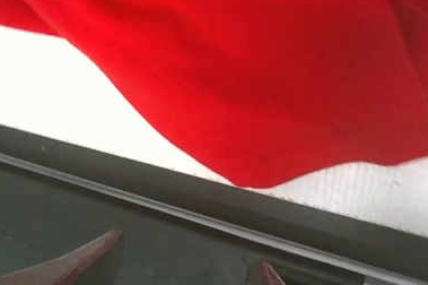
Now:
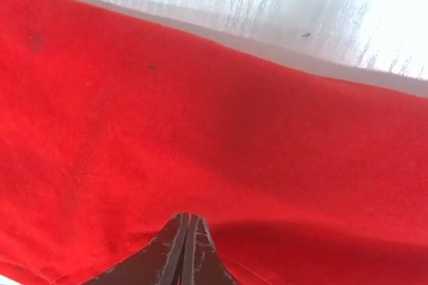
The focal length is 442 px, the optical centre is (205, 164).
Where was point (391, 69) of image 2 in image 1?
out of view
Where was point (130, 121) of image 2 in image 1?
out of view
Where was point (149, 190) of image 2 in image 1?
out of view
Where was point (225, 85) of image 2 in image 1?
out of view
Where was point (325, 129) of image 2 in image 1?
out of view
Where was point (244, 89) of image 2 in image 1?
out of view
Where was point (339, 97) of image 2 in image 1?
out of view
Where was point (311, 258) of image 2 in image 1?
out of view
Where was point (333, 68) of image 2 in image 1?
out of view
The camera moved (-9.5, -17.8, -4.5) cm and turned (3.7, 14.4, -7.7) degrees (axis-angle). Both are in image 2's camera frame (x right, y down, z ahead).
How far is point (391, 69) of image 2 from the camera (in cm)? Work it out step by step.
Same point in image 1: out of view, so can't triangulate
Depth ≈ 16.6 cm
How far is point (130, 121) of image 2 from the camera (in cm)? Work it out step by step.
Same point in image 1: out of view, so can't triangulate
Depth ≈ 20.1 cm
